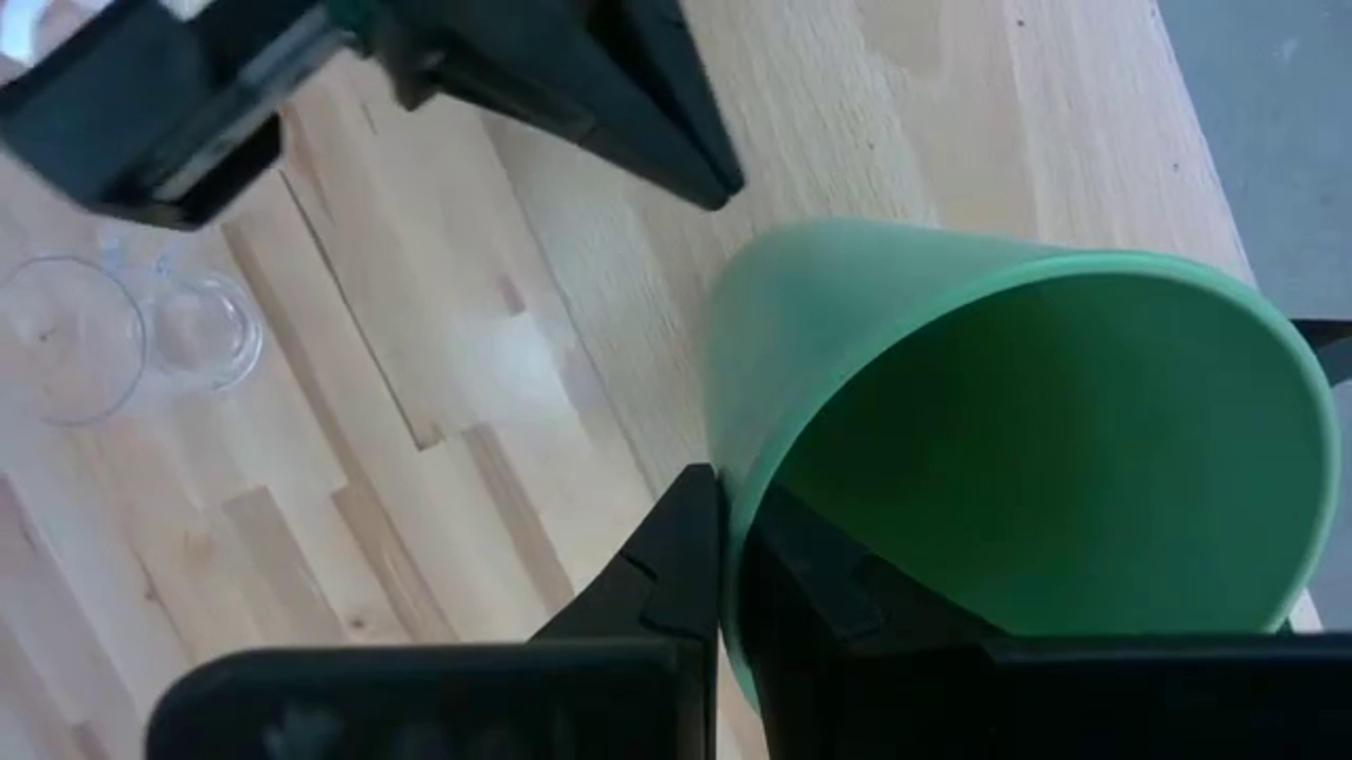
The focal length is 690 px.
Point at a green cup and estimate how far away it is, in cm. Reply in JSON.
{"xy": [1040, 410], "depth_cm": 14.8}
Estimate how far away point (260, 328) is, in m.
0.37
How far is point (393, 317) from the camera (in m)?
0.37
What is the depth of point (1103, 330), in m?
0.12
